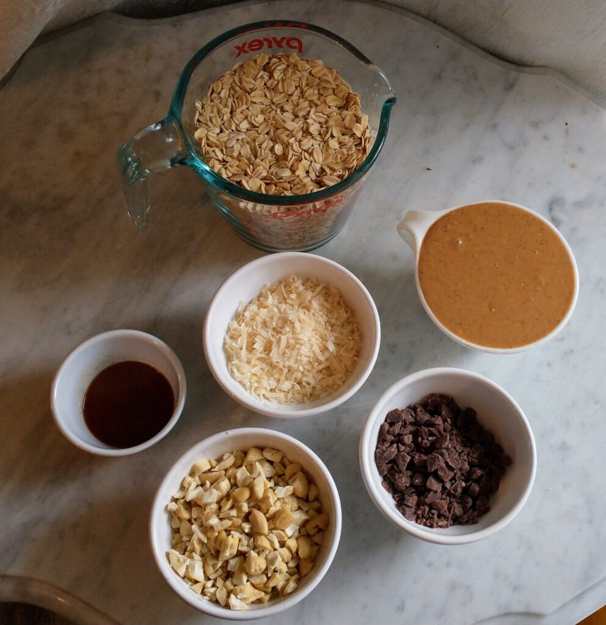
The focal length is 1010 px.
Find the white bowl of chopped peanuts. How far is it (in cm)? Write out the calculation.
Pixel: (245, 525)
Edges: (179, 596), (313, 451)
Size in the image = sqrt((313 - 179)^2 + (596 - 451)^2) = 197 px
Real size ≈ 10.9 cm
Depth = focal length * real size / size in the image = 1010 * 10.9 / 197 = 55.9 cm
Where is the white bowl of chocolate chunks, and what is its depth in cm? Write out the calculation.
Pixel: (447, 456)
Edges: (385, 392), (511, 520)
Size in the image = sqrt((511 - 385)^2 + (520 - 392)^2) = 180 px
Real size ≈ 10.2 cm
Depth = focal length * real size / size in the image = 1010 * 10.2 / 180 = 57.2 cm
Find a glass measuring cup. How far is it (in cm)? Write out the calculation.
Pixel: (233, 198)
Edges: (126, 199), (388, 81)
Size in the image = sqrt((388 - 126)^2 + (199 - 81)^2) = 287 px
Real size ≈ 16.8 cm
Depth = focal length * real size / size in the image = 1010 * 16.8 / 287 = 59.1 cm
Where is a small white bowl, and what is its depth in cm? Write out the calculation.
Pixel: (215, 451)
Edges: (166, 581), (318, 458)
Size in the image = sqrt((318 - 166)^2 + (581 - 458)^2) = 196 px
Real size ≈ 10.8 cm
Depth = focal length * real size / size in the image = 1010 * 10.8 / 196 = 55.7 cm
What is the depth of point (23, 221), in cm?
64.1
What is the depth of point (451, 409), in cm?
59.3
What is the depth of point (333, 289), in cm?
60.7
